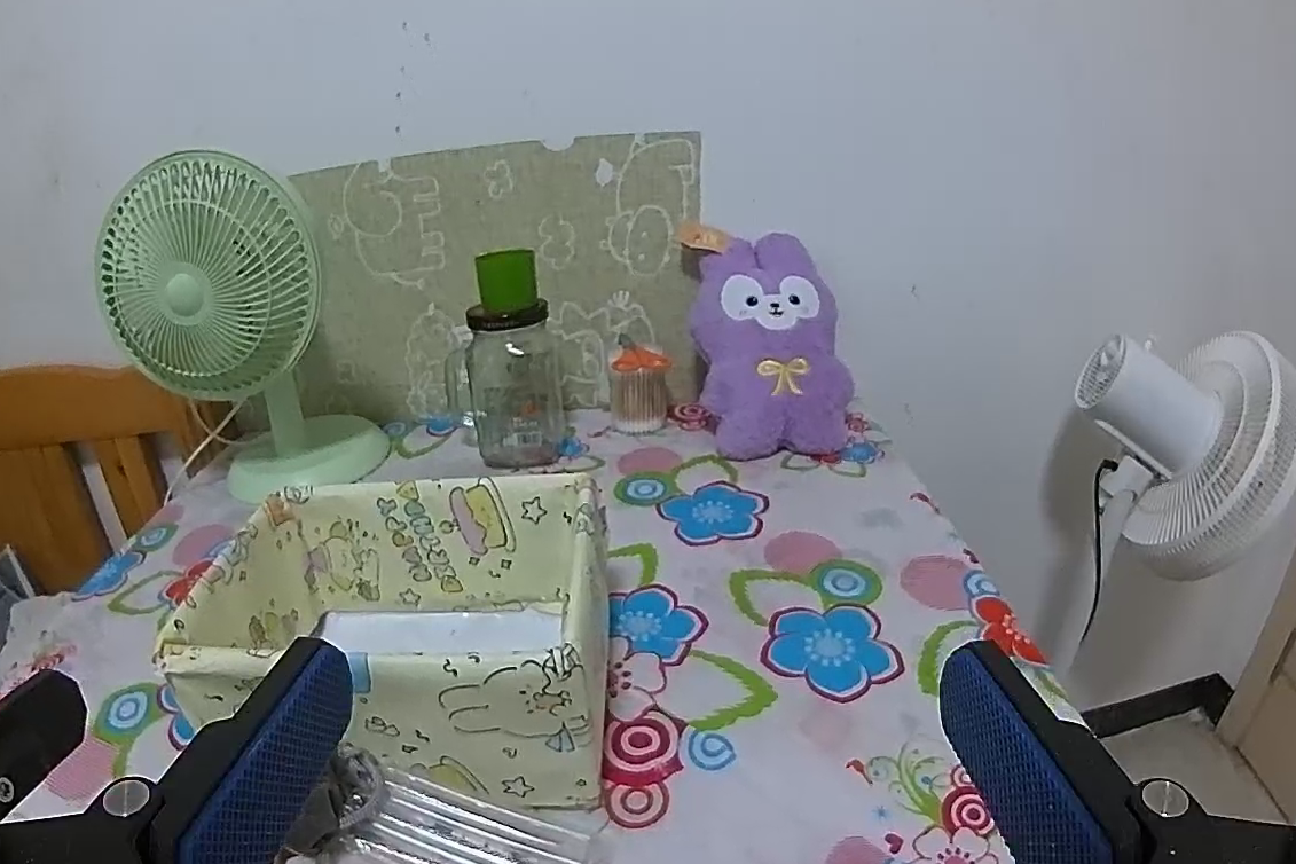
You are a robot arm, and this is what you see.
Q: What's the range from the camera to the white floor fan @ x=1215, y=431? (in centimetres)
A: 55.8 cm
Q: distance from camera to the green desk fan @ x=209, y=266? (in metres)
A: 0.454 m
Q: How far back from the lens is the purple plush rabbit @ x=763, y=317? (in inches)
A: 24.1 in
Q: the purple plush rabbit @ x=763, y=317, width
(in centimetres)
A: 11.9 cm
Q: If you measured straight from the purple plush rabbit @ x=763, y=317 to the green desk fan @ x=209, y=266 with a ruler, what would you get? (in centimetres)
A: 46.7 cm
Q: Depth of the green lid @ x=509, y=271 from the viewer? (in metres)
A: 0.568 m
